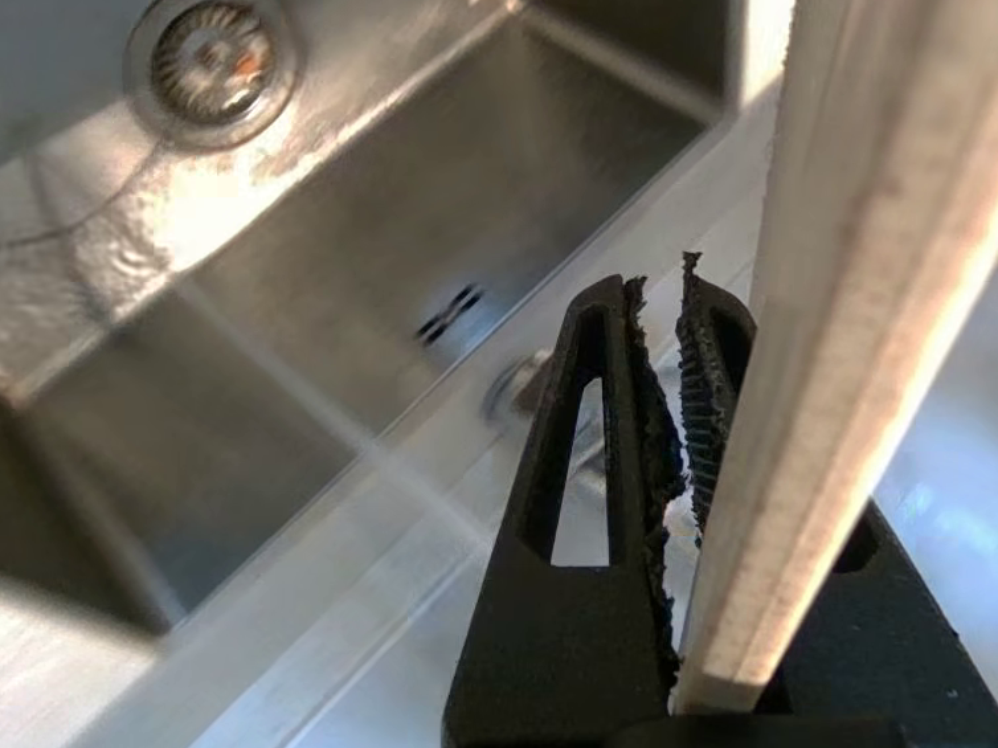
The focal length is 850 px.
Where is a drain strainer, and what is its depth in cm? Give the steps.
Location: (209, 54)
Opposite edges: (126, 60), (298, 60)
Span in the image = 298 − 126 = 172 px
Physical span ≈ 11.0 cm
Distance = focal length × physical span ÷ span in the image = 850 × 11.0 ÷ 172 = 54.4 cm
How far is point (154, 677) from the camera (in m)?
0.457
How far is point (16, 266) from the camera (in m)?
0.500
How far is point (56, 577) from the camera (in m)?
0.438
